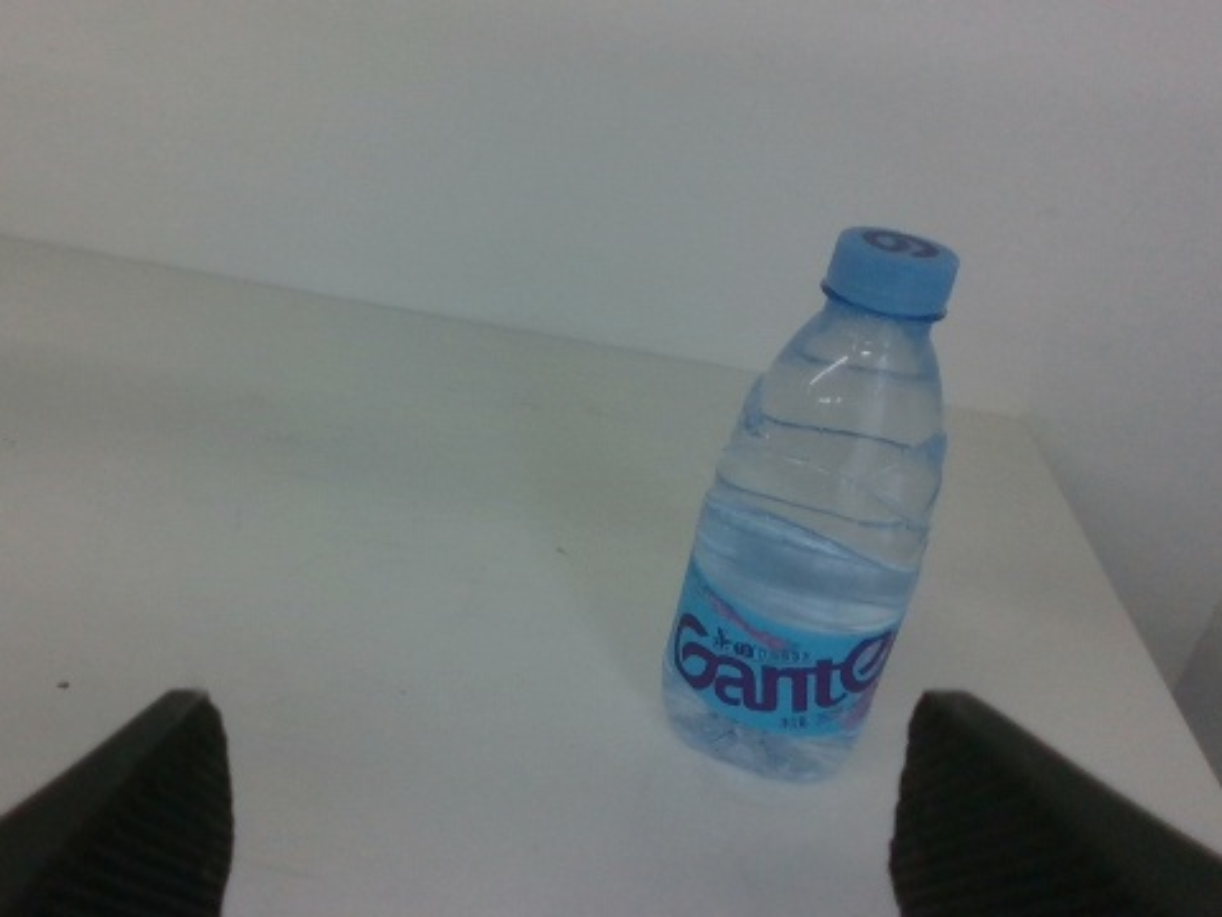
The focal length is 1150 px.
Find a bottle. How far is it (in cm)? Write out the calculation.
Position in the image: (813, 520)
Opposite edges: (746, 764), (898, 233)
Apparent size = √((898 - 746)² + (764 - 233)²) = 552 px
Real size ≈ 16.3 cm
Distance from the camera = focal length · real size / apparent size = 1150 · 16.3 / 552 = 34.0 cm
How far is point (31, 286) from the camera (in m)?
0.606
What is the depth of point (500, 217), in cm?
63.0
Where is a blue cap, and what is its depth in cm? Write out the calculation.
Position in the image: (894, 268)
Opposite edges: (832, 253), (951, 292)
Apparent size = √((951 - 832)² + (292 - 253)²) = 125 px
Real size ≈ 3.1 cm
Distance from the camera = focal length · real size / apparent size = 1150 · 3.1 / 125 = 28.5 cm
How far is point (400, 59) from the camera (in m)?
0.596
